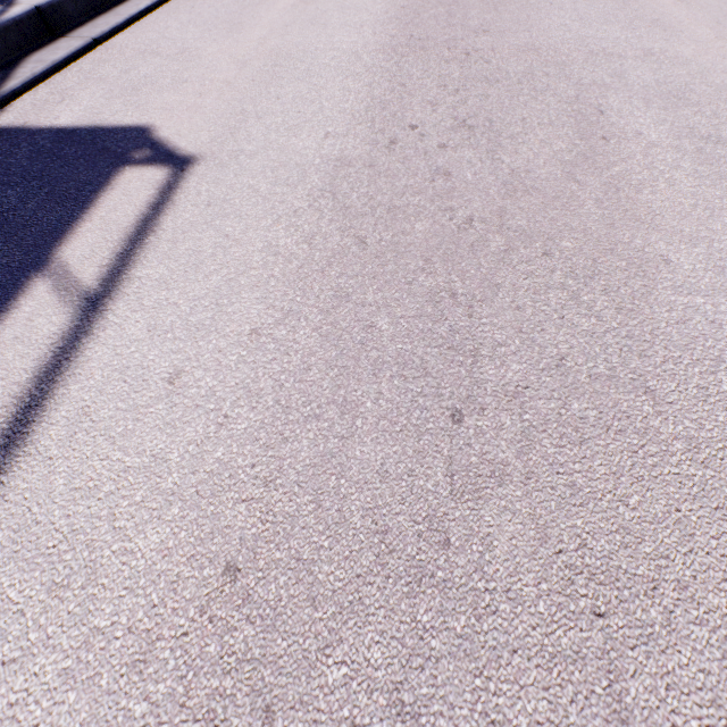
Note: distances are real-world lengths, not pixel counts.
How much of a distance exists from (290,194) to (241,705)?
1.95 meters

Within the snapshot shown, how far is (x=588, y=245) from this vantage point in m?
1.57

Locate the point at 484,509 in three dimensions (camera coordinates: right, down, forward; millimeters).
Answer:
(331, 399, 994)

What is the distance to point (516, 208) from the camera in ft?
5.71

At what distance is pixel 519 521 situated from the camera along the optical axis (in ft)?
3.19

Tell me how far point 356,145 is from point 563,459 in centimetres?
199

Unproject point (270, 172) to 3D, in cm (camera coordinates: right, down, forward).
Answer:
(-51, -106, 201)

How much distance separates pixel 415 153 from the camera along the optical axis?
2059 millimetres

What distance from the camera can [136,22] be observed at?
12.3ft

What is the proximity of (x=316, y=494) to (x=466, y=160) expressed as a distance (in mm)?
1905

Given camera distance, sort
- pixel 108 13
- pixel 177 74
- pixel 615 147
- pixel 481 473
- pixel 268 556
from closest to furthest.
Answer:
pixel 268 556 < pixel 481 473 < pixel 615 147 < pixel 177 74 < pixel 108 13

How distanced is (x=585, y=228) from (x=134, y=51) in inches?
160

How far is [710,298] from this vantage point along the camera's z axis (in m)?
1.38

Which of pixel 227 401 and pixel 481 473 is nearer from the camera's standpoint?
pixel 481 473

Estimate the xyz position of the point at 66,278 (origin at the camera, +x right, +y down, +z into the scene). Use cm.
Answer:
(-130, -37, 159)

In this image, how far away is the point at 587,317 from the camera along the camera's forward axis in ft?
4.44

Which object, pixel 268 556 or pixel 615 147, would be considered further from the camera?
pixel 615 147

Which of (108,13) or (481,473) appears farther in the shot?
(108,13)

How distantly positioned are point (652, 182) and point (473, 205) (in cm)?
92

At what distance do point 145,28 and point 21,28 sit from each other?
1034mm

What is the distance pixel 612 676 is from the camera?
2.60ft

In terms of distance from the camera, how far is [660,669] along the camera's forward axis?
80 cm

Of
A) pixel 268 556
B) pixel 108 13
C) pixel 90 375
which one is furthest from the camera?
pixel 108 13
